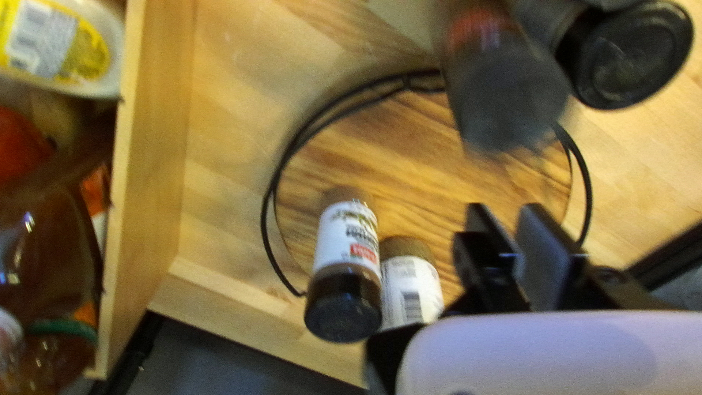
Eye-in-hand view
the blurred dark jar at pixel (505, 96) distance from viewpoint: 15 centimeters
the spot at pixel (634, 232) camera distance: 34 centimeters
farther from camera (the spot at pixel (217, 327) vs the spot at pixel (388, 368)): The spot at pixel (217, 327)
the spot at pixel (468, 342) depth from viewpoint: 8 centimeters
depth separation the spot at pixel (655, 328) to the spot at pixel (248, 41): 17 centimeters
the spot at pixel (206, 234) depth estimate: 35 centimeters
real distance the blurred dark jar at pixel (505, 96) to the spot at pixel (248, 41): 17 centimeters
